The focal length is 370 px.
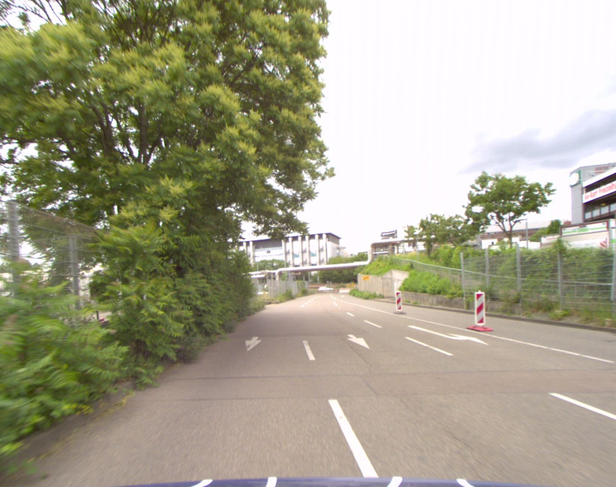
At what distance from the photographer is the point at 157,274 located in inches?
257

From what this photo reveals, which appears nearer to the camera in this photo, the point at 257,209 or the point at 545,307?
the point at 257,209

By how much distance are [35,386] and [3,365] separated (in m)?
0.33

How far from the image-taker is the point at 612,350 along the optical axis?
888cm

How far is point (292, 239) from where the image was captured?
2092 centimetres

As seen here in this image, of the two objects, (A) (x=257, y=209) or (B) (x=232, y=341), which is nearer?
(A) (x=257, y=209)

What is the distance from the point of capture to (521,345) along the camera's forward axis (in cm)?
931

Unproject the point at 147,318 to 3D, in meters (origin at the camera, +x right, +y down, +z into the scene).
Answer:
(-2.50, 1.15, 5.35)

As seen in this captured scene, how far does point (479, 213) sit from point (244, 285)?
18.0 meters

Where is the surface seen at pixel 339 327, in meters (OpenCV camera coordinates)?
(1.08, 3.18, 13.69)

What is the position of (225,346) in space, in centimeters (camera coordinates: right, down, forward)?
(-255, 311, 1062)

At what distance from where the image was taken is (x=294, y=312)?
21.9m

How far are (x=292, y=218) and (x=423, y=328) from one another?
782cm

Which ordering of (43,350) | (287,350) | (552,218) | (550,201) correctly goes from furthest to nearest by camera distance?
(552,218)
(550,201)
(287,350)
(43,350)

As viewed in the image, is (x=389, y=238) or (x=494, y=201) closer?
(x=494, y=201)

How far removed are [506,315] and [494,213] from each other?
560 inches

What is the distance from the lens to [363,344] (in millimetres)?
9877

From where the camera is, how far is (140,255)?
5698 mm

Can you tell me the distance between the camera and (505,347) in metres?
9.18

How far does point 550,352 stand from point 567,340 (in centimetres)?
226

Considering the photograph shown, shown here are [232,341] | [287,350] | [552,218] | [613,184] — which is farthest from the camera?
[552,218]

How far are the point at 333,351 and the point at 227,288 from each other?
6007 millimetres

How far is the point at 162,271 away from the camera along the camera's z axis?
734cm
